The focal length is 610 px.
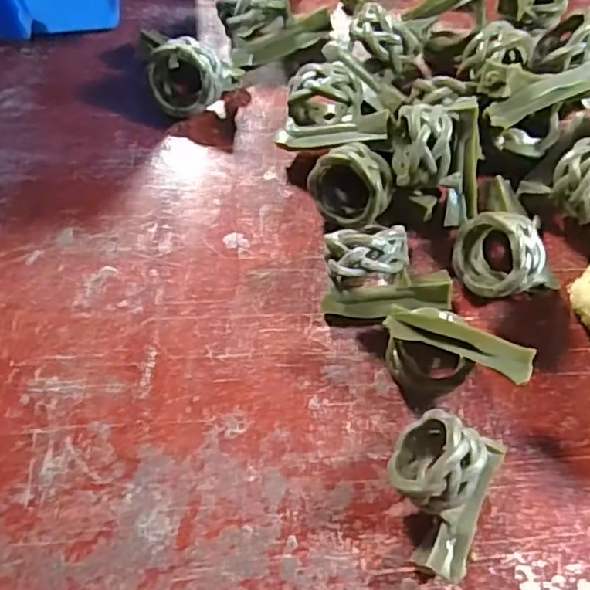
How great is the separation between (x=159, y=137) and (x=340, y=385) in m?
0.107

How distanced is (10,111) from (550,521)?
0.219 meters

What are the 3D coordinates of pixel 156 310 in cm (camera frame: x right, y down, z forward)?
(-4.3, 0.5, 18.9)

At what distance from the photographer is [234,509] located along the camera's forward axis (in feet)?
0.549

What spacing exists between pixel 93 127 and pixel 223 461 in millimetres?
125

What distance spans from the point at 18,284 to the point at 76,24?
0.100 m

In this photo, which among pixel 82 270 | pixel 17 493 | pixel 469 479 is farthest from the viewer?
pixel 82 270

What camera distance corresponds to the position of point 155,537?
0.165 m

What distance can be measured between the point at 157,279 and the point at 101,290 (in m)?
0.018

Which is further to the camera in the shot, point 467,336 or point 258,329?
point 258,329

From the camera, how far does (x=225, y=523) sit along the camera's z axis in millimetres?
166

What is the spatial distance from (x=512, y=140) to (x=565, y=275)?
4.6 centimetres

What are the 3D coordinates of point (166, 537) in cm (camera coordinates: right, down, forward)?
(-3.5, 6.6, 16.5)

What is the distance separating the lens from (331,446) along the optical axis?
0.173 meters

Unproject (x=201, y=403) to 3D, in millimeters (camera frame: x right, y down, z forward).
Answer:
(-28, 32, 178)

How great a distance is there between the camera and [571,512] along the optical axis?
16.6cm

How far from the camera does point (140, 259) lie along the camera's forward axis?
0.195m

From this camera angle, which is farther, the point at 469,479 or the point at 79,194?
the point at 79,194

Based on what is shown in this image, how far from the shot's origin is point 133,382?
18.0 cm

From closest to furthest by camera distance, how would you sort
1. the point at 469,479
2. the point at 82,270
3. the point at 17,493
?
1. the point at 469,479
2. the point at 17,493
3. the point at 82,270

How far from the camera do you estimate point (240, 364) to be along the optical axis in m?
0.182

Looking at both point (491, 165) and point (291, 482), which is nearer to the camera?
point (291, 482)

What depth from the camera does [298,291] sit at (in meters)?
0.190
